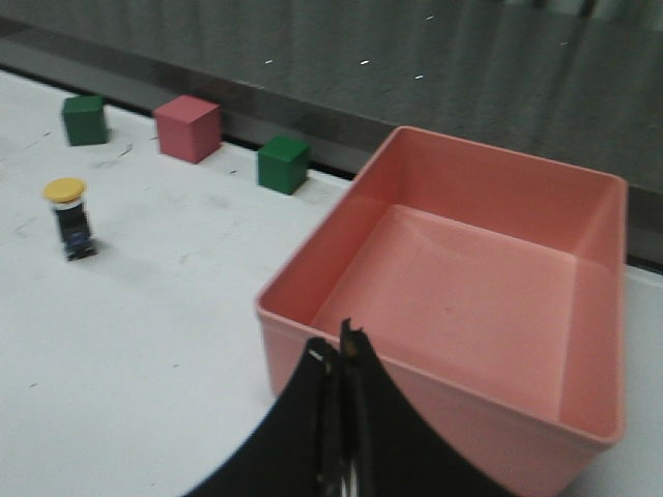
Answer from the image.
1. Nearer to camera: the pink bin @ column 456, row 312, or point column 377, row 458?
point column 377, row 458
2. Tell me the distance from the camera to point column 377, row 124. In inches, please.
23.2 inches
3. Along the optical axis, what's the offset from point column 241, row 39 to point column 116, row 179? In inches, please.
-4.3 inches
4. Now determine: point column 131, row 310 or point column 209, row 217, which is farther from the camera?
point column 209, row 217
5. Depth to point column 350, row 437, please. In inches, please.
3.5 inches
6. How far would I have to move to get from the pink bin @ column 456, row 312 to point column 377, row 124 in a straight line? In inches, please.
9.2 inches
